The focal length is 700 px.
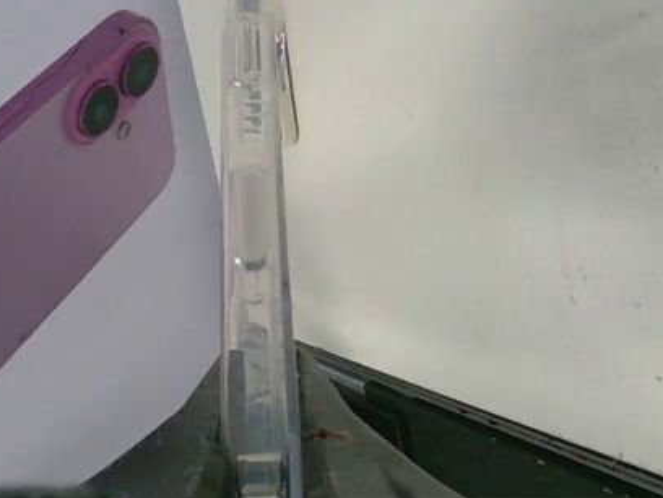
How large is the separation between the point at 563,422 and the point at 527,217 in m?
0.10

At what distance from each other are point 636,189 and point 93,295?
66.4cm

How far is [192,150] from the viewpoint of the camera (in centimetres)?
83.4

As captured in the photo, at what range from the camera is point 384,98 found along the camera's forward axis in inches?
16.38

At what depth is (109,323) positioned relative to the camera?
804mm

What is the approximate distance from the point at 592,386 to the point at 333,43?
26.8 cm

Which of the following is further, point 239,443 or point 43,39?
point 43,39

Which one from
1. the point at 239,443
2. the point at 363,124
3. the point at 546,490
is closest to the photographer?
the point at 239,443

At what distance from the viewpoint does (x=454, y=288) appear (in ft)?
1.29

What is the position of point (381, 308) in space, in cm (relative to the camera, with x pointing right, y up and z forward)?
(3.2, -4.1, 48.1)

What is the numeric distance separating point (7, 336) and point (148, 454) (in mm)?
117

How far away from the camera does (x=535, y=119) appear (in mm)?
303

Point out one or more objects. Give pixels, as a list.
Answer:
- clear phone case [254, 204]

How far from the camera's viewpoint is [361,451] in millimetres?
89

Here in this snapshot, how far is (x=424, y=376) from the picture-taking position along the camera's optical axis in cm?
44.4

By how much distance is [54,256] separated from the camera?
18.9 centimetres

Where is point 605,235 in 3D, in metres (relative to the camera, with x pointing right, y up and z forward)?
(0.106, 0.005, 0.282)

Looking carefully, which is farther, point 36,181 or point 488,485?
point 488,485
